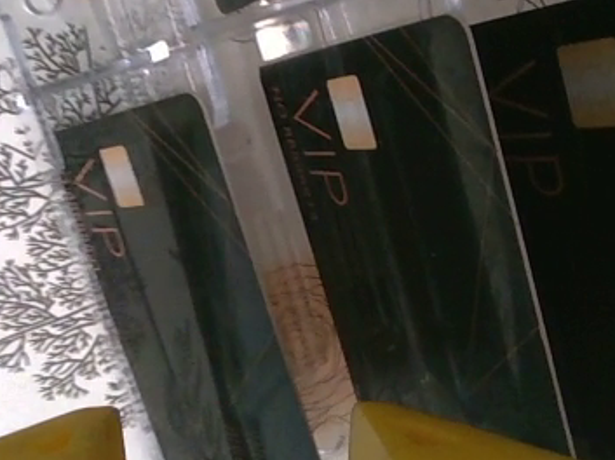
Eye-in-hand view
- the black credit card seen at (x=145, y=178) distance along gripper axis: 3.3 cm.
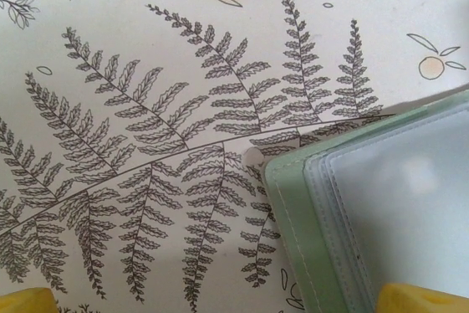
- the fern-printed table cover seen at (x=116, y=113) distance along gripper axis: 3.7 cm.
